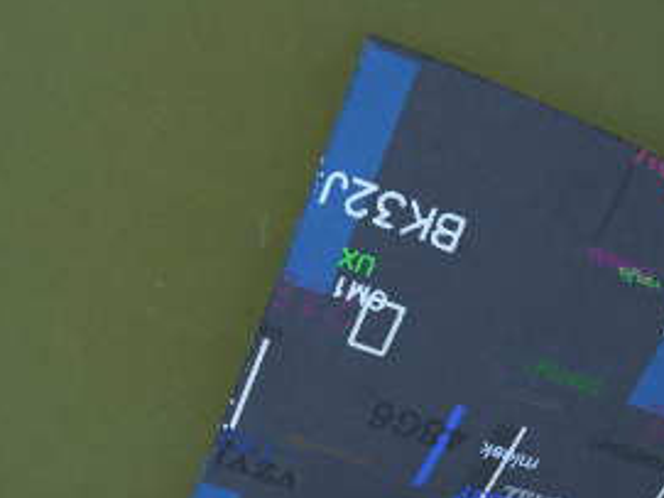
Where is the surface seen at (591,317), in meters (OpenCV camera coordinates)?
(0.052, 0.013, 0.151)

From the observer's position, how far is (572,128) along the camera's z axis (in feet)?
0.453

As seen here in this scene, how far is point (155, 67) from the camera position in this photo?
0.146 meters

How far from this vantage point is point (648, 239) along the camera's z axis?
14.5 centimetres

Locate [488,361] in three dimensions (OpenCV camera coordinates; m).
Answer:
(0.032, 0.022, 0.155)

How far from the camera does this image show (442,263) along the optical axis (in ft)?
0.484

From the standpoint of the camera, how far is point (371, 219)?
14.5 centimetres

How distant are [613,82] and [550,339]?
5.2 centimetres

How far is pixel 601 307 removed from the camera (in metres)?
0.150

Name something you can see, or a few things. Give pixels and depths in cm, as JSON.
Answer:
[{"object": "book", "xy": [486, 401], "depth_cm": 15.8}]

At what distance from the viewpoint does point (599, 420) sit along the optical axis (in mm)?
160

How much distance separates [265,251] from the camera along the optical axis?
0.522ft
